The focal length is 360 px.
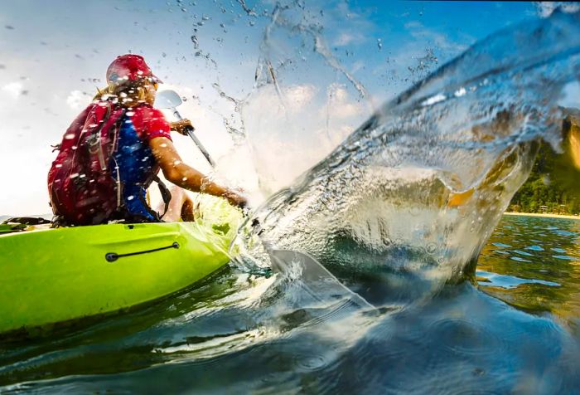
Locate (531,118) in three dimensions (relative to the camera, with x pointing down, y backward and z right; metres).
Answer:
(-0.45, -2.02, 1.36)

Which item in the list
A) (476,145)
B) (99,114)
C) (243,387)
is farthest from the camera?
(99,114)

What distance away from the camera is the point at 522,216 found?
31859 millimetres

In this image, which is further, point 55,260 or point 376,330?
point 55,260

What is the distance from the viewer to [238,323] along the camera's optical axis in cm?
214

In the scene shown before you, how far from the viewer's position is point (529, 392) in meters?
1.45

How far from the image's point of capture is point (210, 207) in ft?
12.1

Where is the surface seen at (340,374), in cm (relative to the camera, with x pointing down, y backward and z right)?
(75, -153, 22)

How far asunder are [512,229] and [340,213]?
1260 centimetres

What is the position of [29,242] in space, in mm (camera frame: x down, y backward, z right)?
(286, -2273, -1651)

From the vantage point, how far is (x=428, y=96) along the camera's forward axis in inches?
79.7

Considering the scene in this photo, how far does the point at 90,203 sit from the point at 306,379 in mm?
2225

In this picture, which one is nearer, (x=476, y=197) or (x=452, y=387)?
(x=452, y=387)

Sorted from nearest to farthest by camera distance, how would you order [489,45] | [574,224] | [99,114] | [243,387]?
[243,387] → [489,45] → [99,114] → [574,224]

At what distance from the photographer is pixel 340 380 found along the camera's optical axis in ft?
4.89

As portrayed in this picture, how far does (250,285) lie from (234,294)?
0.25 metres

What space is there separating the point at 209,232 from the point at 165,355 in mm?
1902

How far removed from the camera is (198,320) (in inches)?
87.4

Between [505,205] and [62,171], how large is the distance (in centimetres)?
338

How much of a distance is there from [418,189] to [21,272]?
2640mm

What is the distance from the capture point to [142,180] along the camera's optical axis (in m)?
3.18

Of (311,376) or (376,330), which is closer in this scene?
(311,376)

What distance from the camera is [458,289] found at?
256cm
